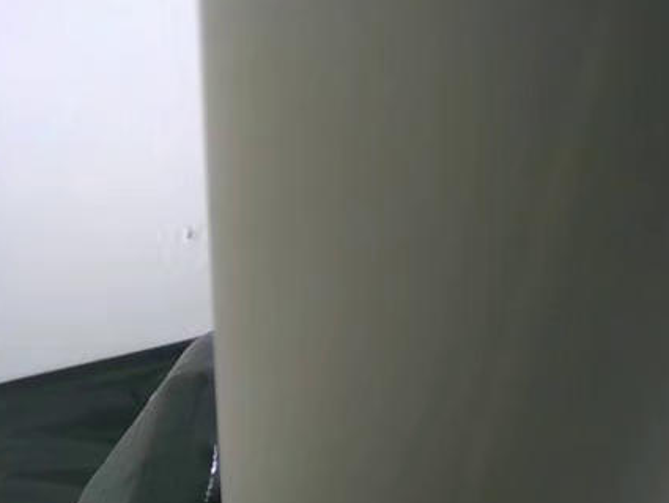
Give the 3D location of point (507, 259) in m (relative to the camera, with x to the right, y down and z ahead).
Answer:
(0.013, 0.001, 0.047)

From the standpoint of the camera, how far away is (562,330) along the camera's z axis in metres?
0.048

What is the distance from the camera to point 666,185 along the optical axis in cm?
4.5

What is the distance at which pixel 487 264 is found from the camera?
0.048 meters

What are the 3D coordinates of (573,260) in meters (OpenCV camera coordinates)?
(0.017, 0.001, 0.047)

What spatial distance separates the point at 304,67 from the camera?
1.88 inches

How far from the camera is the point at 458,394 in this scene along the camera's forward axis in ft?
0.169

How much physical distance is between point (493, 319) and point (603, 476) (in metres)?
0.018

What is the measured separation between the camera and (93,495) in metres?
0.065

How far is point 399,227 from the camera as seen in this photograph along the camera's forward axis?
4.8cm

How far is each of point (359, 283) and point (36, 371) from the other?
0.600 meters

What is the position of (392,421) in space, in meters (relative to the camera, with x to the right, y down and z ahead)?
(0.005, 0.014, 0.054)

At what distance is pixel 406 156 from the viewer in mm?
47

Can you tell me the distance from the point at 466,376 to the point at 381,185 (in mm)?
17

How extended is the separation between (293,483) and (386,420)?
1.2cm

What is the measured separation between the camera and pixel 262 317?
5.7cm
